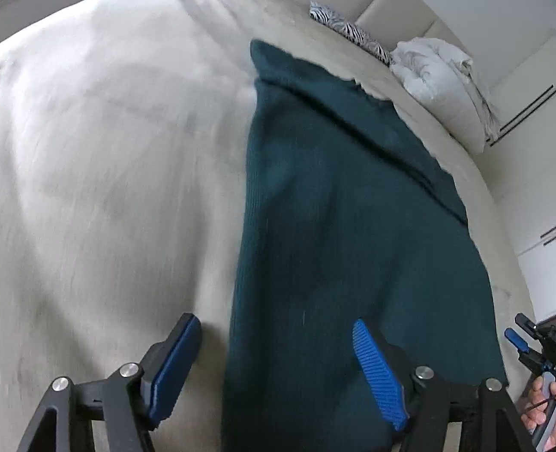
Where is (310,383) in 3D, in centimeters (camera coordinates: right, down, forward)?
(1.8, 8.5, 12.3)

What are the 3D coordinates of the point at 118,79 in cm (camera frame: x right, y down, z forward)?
(-13.3, -12.8, 16.7)

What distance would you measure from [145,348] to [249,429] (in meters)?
0.06

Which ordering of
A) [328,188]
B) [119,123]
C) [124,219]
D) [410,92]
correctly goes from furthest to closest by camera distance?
[410,92]
[328,188]
[119,123]
[124,219]

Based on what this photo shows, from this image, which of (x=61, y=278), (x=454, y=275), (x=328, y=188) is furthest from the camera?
(x=454, y=275)

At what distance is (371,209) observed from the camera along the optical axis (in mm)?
242

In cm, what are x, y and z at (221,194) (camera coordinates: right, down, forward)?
(-3.6, -2.1, 16.4)

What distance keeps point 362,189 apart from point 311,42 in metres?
0.58

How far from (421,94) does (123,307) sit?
55.98 inches

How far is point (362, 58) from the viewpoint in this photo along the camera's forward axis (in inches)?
40.01

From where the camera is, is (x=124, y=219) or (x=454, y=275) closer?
(x=124, y=219)

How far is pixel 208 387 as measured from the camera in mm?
103

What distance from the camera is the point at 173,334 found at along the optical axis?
88mm

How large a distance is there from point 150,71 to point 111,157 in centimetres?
11.5

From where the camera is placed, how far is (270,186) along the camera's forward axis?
18.2cm

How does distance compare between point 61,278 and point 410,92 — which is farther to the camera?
point 410,92

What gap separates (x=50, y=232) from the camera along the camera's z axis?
3.76 inches

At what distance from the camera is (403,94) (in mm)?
982

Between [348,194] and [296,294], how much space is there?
120mm

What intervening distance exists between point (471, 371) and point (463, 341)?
1.59 inches

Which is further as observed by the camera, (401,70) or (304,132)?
(401,70)

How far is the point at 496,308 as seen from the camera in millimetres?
351

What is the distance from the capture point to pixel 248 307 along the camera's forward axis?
12.7cm
